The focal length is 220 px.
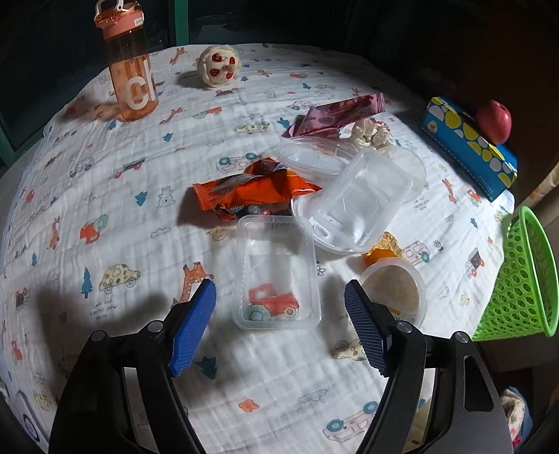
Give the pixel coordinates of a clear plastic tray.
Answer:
[277, 272]

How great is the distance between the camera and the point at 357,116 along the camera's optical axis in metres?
0.226

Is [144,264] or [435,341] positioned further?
[144,264]

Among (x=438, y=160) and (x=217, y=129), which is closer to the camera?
(x=217, y=129)

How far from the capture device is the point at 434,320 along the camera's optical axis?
160 millimetres

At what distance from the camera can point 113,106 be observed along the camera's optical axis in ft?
0.976

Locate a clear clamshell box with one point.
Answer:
(357,201)

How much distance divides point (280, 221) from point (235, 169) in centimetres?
9.2

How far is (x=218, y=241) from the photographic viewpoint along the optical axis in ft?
0.616

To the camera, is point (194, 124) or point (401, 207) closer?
point (401, 207)

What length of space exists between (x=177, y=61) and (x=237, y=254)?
1.685 feet

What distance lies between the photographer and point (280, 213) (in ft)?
0.625

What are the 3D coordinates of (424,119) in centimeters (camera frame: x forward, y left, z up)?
(32.7, -29.2, 21.7)

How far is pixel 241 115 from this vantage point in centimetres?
28.9

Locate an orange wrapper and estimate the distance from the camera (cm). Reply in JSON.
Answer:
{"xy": [251, 190], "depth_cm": 18.2}

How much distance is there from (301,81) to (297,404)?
51.4 cm

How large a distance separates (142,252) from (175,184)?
0.268 ft

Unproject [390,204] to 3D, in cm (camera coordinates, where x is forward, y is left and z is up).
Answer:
(17.2, -9.7, 2.0)

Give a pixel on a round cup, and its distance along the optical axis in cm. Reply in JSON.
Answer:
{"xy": [394, 288], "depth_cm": 13.8}

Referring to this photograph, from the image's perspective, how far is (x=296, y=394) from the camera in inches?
5.02

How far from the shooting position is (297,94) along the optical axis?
34.4 cm
